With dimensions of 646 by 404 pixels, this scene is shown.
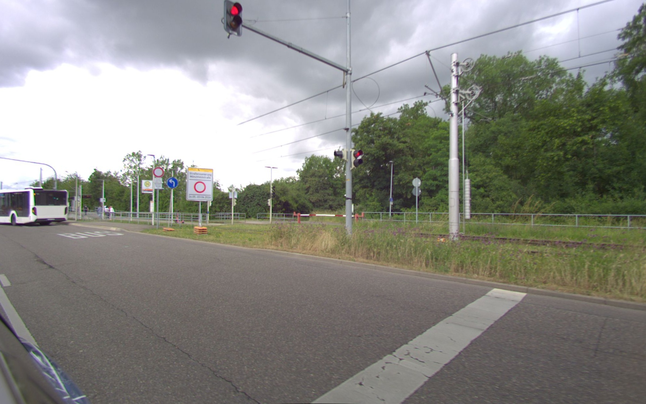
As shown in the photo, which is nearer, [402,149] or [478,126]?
[402,149]

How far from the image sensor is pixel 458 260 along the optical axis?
745cm

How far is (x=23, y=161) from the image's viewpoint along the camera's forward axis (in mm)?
33495

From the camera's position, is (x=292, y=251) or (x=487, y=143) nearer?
(x=292, y=251)

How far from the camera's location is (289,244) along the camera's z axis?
10.7 metres

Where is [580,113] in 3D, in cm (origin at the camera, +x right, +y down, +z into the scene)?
(1779, -571, 2276)

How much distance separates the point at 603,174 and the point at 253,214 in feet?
124

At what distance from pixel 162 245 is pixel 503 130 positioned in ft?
110

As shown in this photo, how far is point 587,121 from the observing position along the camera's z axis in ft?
72.9

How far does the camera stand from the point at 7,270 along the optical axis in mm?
7736

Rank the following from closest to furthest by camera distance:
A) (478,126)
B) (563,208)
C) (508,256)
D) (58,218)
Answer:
(508,256) → (563,208) → (58,218) → (478,126)

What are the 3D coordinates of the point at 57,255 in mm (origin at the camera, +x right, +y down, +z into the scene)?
(-7883, 1612, 10154)

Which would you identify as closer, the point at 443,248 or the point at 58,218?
the point at 443,248

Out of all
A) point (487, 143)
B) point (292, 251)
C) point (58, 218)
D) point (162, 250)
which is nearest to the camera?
point (292, 251)

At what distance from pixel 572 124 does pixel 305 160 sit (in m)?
53.2

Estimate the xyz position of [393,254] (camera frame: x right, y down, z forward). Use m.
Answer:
(1.87, 1.28, 8.28)

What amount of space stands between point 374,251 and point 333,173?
5651 cm

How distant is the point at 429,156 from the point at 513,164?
8031 millimetres

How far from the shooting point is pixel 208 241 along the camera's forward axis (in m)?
13.2

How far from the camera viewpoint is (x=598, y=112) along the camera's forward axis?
22.4 m

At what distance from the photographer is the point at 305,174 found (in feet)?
217

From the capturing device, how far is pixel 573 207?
72.7ft

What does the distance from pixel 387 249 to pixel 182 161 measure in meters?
61.0
